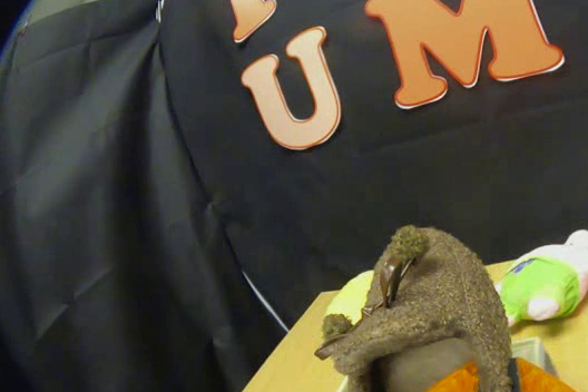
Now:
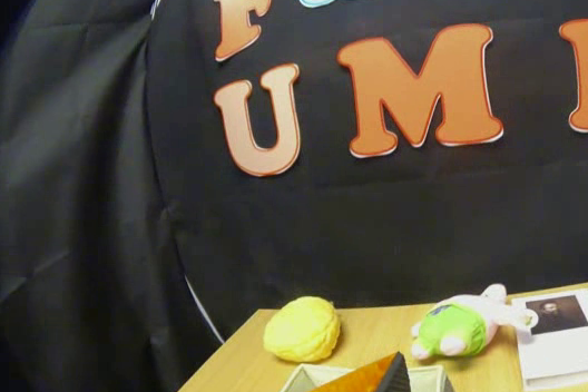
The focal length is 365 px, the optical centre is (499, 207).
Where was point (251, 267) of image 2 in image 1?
[309, 248]
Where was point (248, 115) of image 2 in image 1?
[280, 88]
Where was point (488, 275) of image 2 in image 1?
[567, 221]
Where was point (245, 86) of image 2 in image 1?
[271, 60]
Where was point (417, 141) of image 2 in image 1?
[469, 82]
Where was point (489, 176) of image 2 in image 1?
[554, 111]
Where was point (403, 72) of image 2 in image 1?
[441, 12]
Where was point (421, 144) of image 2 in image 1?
[474, 83]
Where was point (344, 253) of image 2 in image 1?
[408, 216]
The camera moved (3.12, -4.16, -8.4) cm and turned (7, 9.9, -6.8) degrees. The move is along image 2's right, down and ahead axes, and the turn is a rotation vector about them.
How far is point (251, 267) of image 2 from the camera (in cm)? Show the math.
Match in image 1: (309, 248)
Lens distortion: too large to triangulate
Depth by eye ≈ 82.8 cm
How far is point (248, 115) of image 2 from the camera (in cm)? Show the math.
Match in image 1: (280, 88)
Lens distortion: too large to triangulate
Depth by eye ≈ 72.8 cm
